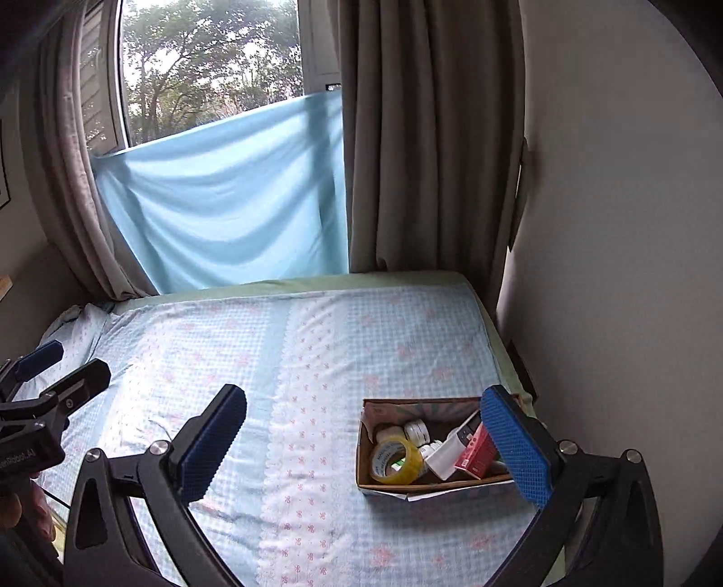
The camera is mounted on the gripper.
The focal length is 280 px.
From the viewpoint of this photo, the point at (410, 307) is 81.7 centimetres away.
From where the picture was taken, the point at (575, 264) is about 53.8 centimetres away.
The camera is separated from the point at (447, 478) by 41.3 centimetres.
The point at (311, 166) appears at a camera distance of 91.7 centimetres.
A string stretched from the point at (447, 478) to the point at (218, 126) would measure 125.6 centimetres.
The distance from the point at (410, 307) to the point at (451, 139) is 53.1 centimetres.
